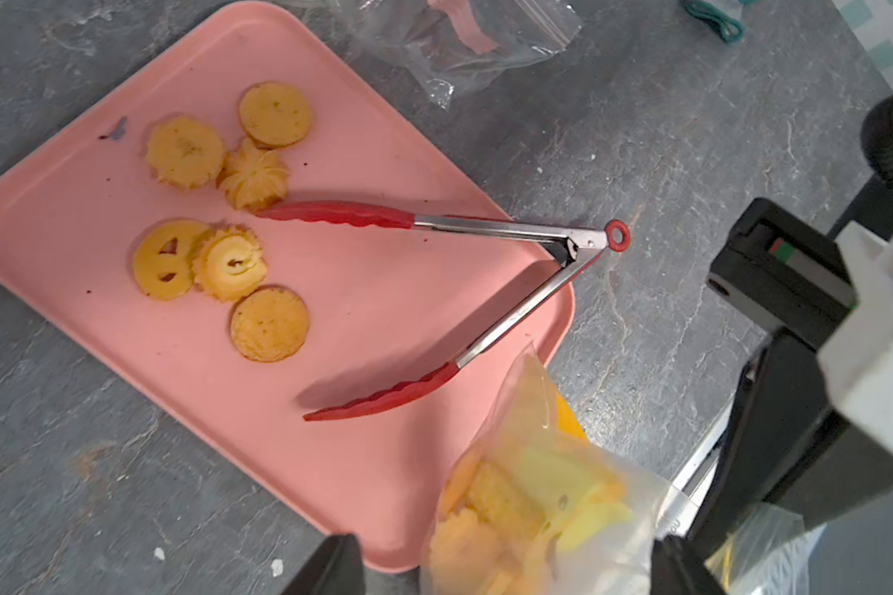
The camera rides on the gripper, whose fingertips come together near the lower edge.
[INFO] L/R of the pink tray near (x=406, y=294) w.r.t. gripper: Left
